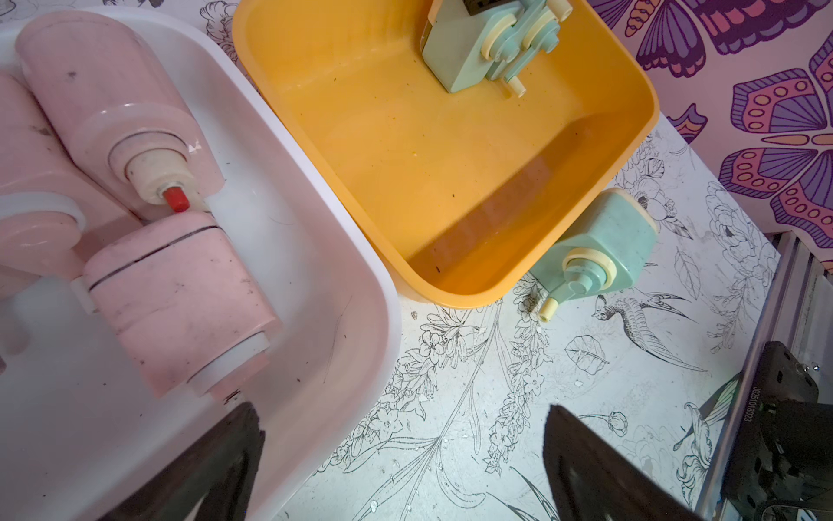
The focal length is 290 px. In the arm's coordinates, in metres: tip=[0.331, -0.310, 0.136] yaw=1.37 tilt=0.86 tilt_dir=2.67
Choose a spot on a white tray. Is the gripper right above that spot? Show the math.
White tray: pixel (91, 435)
Where the gripper would land: (371, 404)
Error right in the picture ≈ -0.142 m
Error up in the picture ≈ -0.017 m
Picture right, in the arm's axes = (cos(yaw), sin(yaw)) = (cos(1.37), sin(1.37)) = (0.199, 0.980)
Picture up, in the arm's axes = (-sin(yaw), cos(yaw)) = (-0.980, 0.199)
Move = error right * picture right + error up * picture up = -0.142 * (0.199, 0.980) + (-0.017) * (-0.980, 0.199) = (-0.012, -0.143) m
Target = tip + move = (0.331, -0.310) + (-0.012, -0.143) = (0.319, -0.453) m
Length of the move = sqrt((-0.012)^2 + (-0.143)^2) = 0.144 m
Lined up (within 0.02 m)? 0.144 >= 0.02, so no
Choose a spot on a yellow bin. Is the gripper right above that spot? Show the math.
Yellow bin: pixel (464, 178)
Where the gripper would land: (371, 404)
Error right in the picture ≈ 0.097 m
Error up in the picture ≈ 0.177 m
Picture right, in the arm's axes = (cos(yaw), sin(yaw)) = (cos(1.37), sin(1.37)) = (0.199, 0.980)
Picture up, in the arm's axes = (-sin(yaw), cos(yaw)) = (-0.980, 0.199)
Move = error right * picture right + error up * picture up = 0.097 * (0.199, 0.980) + 0.177 * (-0.980, 0.199) = (-0.154, 0.130) m
Target = tip + move = (0.331, -0.310) + (-0.154, 0.130) = (0.177, -0.180) m
Length of the move = sqrt((-0.154)^2 + 0.130^2) = 0.202 m
Lined up (within 0.02 m)? 0.202 >= 0.02, so no
